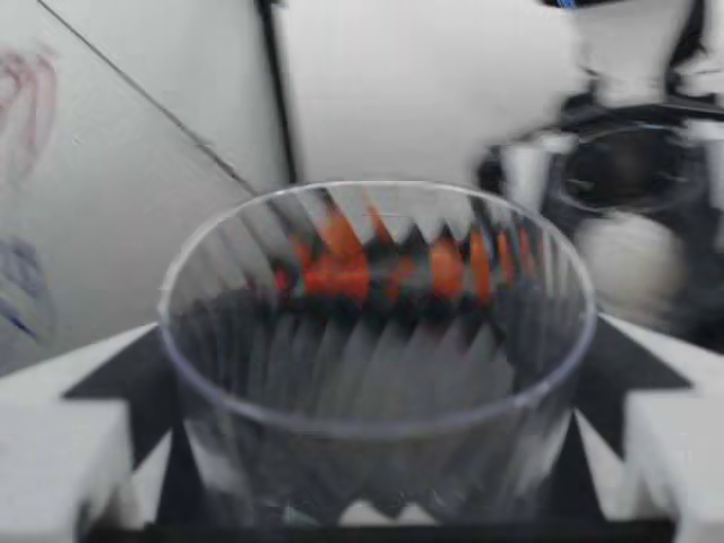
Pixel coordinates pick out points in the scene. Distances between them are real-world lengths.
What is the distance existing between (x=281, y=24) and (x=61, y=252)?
42.5 centimetres

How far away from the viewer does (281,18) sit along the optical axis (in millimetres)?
864

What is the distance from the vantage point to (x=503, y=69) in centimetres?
88.3

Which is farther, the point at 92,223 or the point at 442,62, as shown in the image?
the point at 442,62

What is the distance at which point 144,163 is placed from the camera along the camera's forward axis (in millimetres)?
664

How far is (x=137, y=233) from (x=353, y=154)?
35.8 centimetres

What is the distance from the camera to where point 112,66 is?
609 millimetres

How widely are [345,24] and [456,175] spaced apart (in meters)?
0.242

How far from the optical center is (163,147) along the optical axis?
2.266 ft

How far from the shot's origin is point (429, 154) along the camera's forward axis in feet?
3.101

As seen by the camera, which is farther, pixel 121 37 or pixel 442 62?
pixel 442 62

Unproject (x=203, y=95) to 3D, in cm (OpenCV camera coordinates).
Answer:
(-19.0, -18.0, 75.5)

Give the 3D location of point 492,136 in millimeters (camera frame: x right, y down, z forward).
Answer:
(139, -169, 931)

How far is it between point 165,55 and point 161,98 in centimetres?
4.3

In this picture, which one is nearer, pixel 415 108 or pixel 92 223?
pixel 92 223

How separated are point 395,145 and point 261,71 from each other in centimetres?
19.3

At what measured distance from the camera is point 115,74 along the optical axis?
24.25 inches

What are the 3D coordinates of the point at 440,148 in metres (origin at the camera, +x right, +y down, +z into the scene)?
(0.073, -0.155, 0.941)

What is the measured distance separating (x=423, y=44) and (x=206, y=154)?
299mm

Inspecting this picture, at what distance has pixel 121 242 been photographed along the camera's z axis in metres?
0.645

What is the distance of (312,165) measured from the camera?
95.8 centimetres
